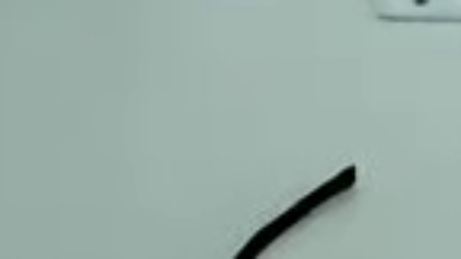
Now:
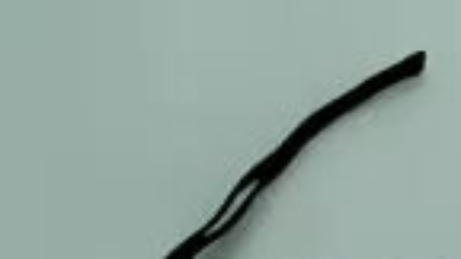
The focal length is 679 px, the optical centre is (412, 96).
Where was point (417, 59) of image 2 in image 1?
[349, 173]
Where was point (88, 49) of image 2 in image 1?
[59, 187]
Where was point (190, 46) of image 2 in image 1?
[151, 179]
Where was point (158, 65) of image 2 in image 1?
[123, 198]
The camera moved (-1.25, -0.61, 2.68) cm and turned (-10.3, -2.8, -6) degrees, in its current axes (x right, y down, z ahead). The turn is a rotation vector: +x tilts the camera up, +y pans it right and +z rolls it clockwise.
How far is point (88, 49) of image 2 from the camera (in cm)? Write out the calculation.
Same point in image 1: (59, 187)
Lens distortion: too large to triangulate
Depth by eye ≈ 24.8 cm
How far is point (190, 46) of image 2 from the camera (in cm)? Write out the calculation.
Same point in image 1: (151, 179)
Lens distortion: too large to triangulate
Depth by eye ≈ 25.7 cm
